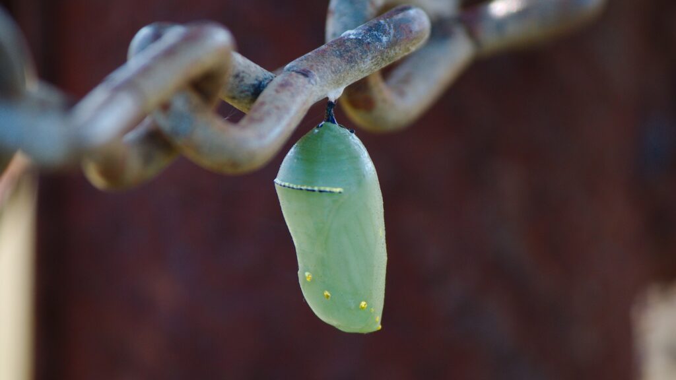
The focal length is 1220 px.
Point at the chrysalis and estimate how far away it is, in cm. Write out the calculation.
Position in the image: (335, 227)
Endpoints: (319, 126), (354, 330)
Size in pixels = √((354 - 319)² + (330 - 126)²) = 207 px
Actual size ≈ 2.7 cm
Depth = focal length · actual size / size in pixels = 1220 · 2.7 / 207 = 15.9 cm
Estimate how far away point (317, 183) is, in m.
0.16
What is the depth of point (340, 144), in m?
0.16
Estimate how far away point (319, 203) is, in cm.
15.9
